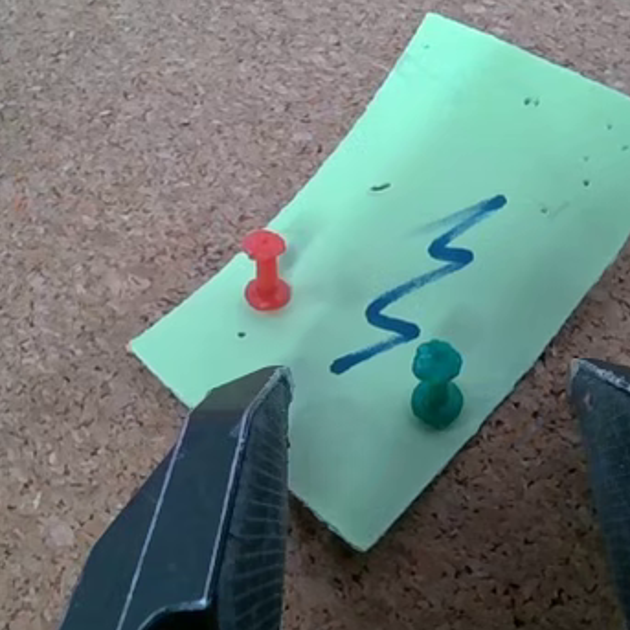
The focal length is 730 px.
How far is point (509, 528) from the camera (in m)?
0.100
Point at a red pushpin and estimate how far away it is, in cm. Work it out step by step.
Location: (267, 292)
Edges: (264, 230), (267, 309)
Size in the image = √((267 − 264)² + (309 − 230)²) = 79 px
Physical size ≈ 1.3 cm
Depth = focal length × physical size / size in the image = 730 × 1.3 / 79 = 12.0 cm
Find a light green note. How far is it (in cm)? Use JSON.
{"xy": [474, 120], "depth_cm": 13.5}
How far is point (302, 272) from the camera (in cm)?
12.4
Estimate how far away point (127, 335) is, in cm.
12.2
